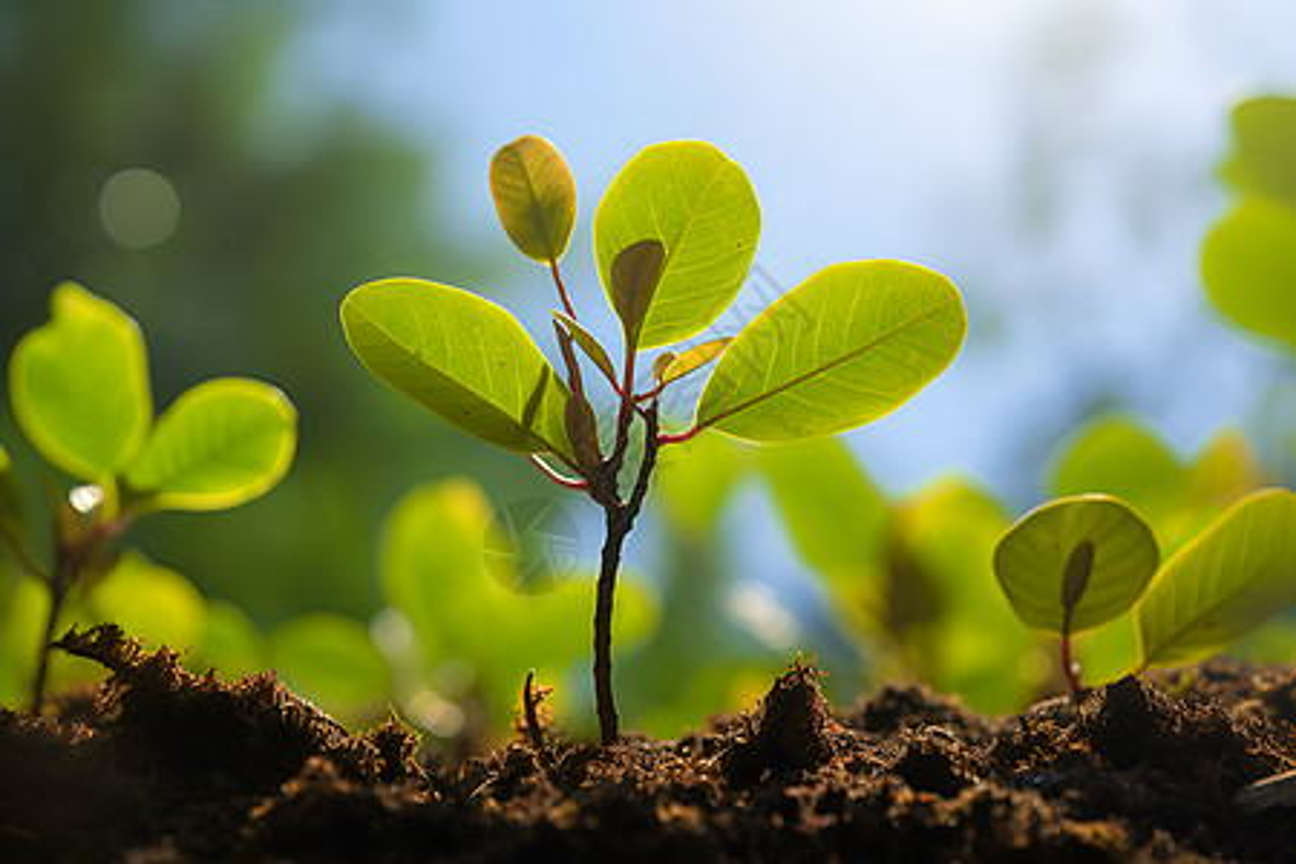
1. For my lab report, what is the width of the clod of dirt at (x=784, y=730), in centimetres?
Around 1.1 cm, I'd say.
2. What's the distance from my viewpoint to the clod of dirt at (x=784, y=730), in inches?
6.8 in or so.
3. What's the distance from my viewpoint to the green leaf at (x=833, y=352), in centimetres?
Close to 17.4 cm.
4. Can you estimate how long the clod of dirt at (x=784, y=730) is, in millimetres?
About 17 mm, I think.
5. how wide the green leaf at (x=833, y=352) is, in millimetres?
It measures about 20 mm.
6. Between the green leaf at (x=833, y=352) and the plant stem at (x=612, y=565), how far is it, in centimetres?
4.0 cm or so.
